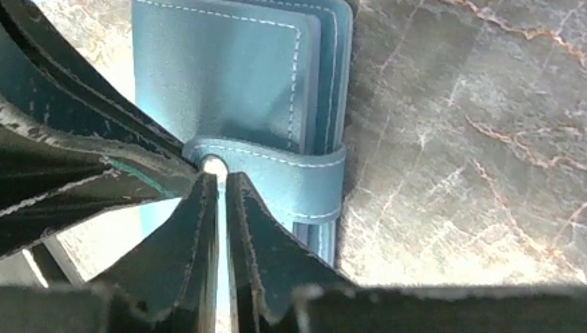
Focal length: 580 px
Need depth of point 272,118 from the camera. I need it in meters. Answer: Approximately 0.163 m.
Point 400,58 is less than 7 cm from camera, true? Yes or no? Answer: no
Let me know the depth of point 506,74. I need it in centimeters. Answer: About 14.5 cm from the camera.
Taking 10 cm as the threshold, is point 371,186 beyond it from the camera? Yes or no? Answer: yes
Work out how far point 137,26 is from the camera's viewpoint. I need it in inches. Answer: It's about 7.2 in away.
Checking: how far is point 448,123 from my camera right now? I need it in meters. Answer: Its depth is about 0.157 m.
